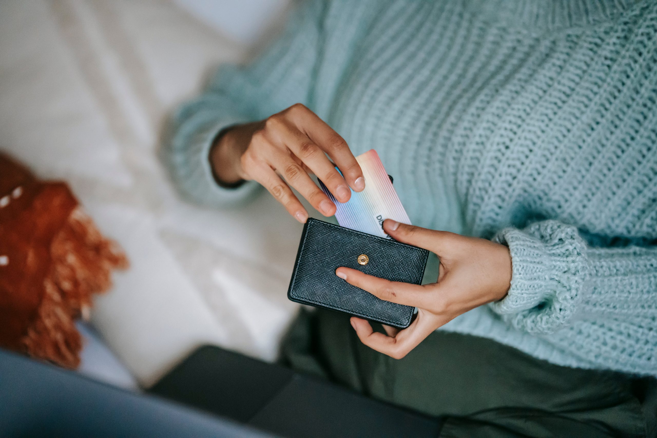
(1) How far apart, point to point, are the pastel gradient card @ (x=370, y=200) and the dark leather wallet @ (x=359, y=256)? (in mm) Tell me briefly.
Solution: ~46 mm
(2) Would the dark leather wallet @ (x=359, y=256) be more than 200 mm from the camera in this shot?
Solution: Yes.
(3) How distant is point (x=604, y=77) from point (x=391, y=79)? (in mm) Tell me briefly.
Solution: ~217 mm
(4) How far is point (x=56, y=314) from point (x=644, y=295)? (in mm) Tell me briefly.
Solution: Looks like 615 mm.
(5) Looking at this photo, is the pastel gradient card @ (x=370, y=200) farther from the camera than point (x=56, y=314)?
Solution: No.
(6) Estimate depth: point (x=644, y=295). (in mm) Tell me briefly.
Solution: The depth is 426 mm.
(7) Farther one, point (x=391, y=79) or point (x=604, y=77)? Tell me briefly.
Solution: The more distant is point (x=391, y=79).
